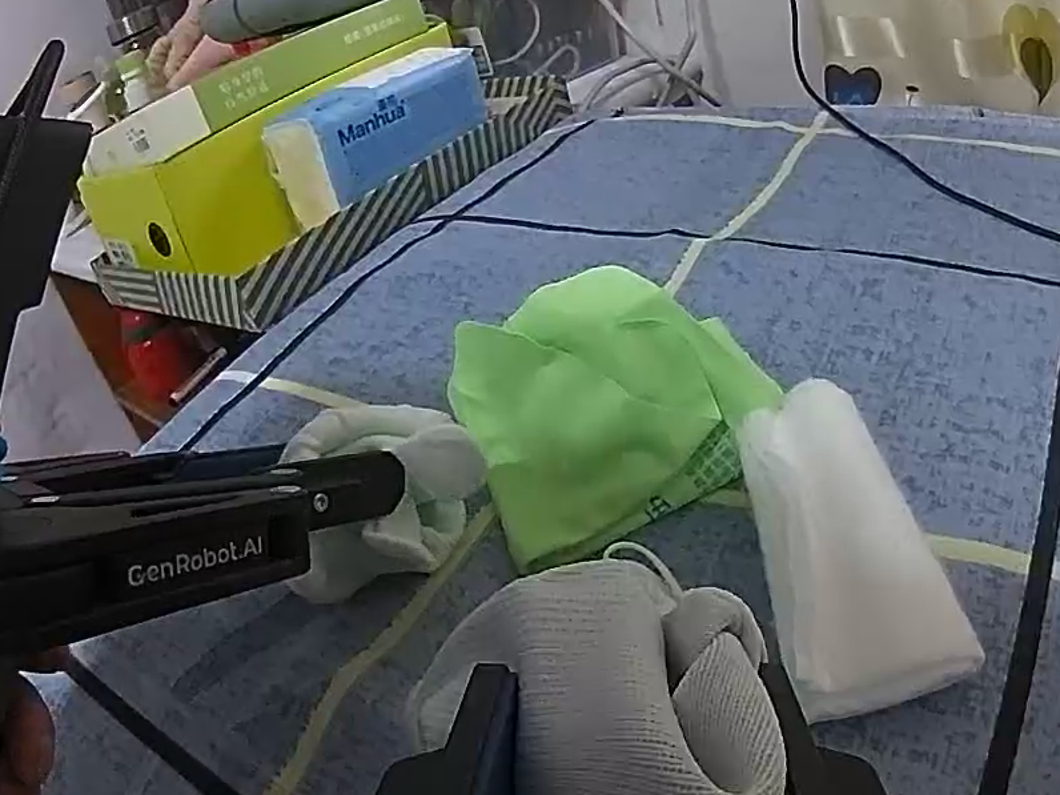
Prompt: Is the white cloth @ (872, 622) more than 3 inches wide, edge to edge? (Y/N)
Response: N

Prompt: Compute the depth of the green cloth @ (606, 405) in camera coordinates. Use a full sentence.
Response: The camera sees the green cloth @ (606, 405) at a depth of 9.5 inches.

Prompt: the depth at the white cloth @ (872, 622)? Use a full sentence.
Response: The range from the camera to the white cloth @ (872, 622) is 7.5 inches.

Prompt: Report the point-to-point distance between the green cloth @ (606, 405) and the white cloth @ (872, 622). Use a full sentence.
Response: The distance separating the green cloth @ (606, 405) and the white cloth @ (872, 622) is roughly 4.0 inches.

